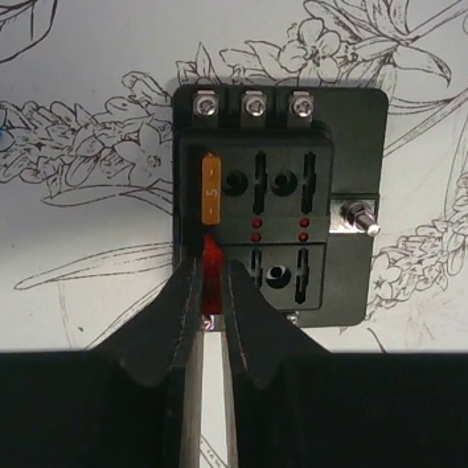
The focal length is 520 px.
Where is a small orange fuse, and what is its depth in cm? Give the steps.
Pixel: (210, 165)
Endpoints: (210, 154), (210, 225)
Size in pixels = 225 - 154 = 71 px
Actual size ≈ 2.1 cm
Distance = focal length * actual size / size in pixels = 520 * 2.1 / 71 = 15.4 cm
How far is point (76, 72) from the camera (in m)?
0.16
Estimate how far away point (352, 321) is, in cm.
19.0
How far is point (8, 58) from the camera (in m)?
0.16
